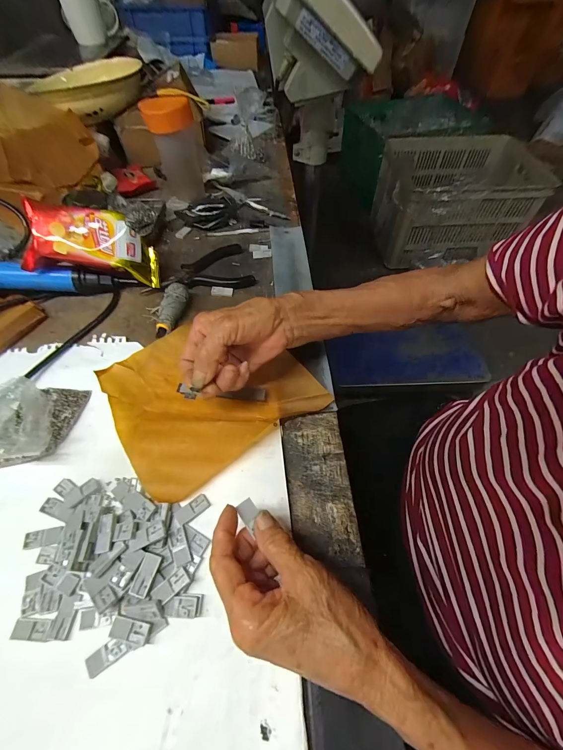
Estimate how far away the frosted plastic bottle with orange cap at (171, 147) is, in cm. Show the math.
Edges: (162, 95), (197, 201)
Physical size ≈ 18.4 cm
Apparent size = √((197 − 162)² + (201 − 95)²) = 112 px
Focal length ≈ 320 px
Distance = focal length × physical size / apparent size = 320 × 18.4 / 112 = 52.6 cm
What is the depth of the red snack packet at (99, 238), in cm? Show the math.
Edges: (28, 241), (158, 259)
Physical size ≈ 16.5 cm
Apparent size = √((158 − 28)² + (259 − 241)²) = 131 px
Distance = focal length × physical size / apparent size = 320 × 16.5 / 131 = 40.3 cm
